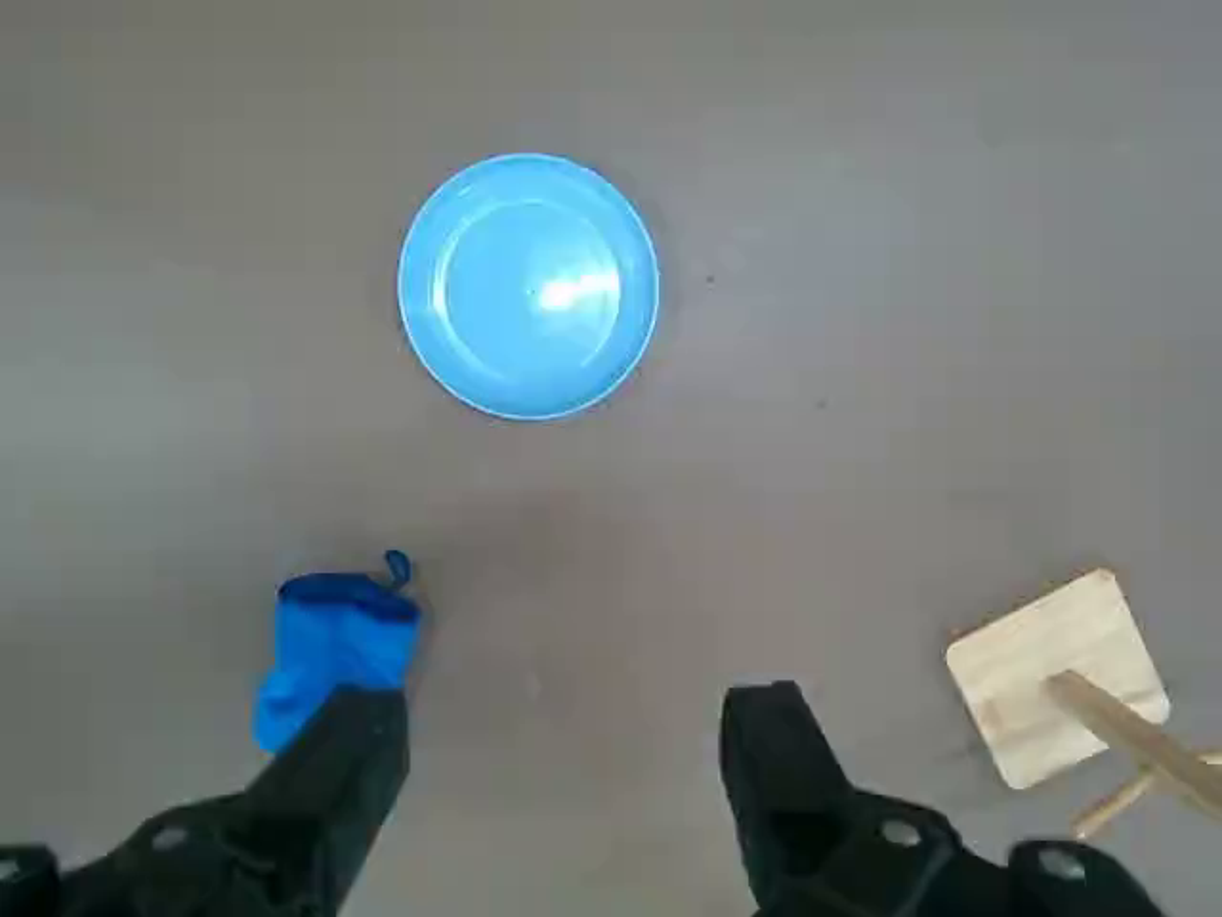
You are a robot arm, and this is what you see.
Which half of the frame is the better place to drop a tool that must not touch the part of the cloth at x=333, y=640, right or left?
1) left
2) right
2
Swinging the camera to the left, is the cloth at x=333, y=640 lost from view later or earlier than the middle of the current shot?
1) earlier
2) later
2
